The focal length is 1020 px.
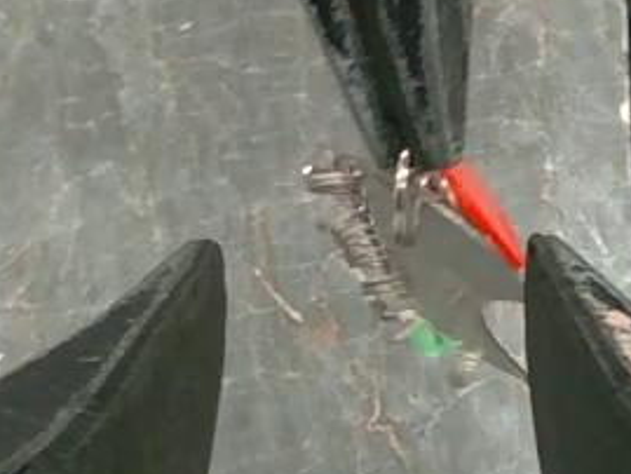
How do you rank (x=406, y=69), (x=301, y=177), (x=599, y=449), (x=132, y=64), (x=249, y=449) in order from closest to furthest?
1. (x=599, y=449)
2. (x=406, y=69)
3. (x=249, y=449)
4. (x=301, y=177)
5. (x=132, y=64)

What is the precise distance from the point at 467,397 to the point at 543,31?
0.598ft

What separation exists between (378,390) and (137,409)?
0.353m

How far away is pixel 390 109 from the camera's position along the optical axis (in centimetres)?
14.9

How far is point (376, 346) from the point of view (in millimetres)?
449

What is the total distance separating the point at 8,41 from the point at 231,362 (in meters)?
0.218

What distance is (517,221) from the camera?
1.497 feet

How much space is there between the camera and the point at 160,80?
0.515 metres

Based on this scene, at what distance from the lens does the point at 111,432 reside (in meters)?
0.088

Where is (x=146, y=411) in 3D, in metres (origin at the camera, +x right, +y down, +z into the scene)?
(-0.016, 0.016, 0.100)

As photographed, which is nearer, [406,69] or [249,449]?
[406,69]

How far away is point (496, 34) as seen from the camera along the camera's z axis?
1.608 feet

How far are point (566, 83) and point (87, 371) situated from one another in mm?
411

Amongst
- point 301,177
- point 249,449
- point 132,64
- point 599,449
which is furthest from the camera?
point 132,64

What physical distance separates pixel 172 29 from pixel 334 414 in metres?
0.217

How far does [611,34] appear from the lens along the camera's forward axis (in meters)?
0.479

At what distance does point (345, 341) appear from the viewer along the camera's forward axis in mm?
453

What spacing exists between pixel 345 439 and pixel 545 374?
32.1 centimetres

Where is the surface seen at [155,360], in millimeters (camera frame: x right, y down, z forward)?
(-16, 12, 105)

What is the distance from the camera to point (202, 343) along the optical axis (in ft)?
0.436

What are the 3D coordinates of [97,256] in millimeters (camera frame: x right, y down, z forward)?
(-102, 8, 488)

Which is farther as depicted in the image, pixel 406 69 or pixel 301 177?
pixel 301 177

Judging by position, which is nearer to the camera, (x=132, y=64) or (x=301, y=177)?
(x=301, y=177)
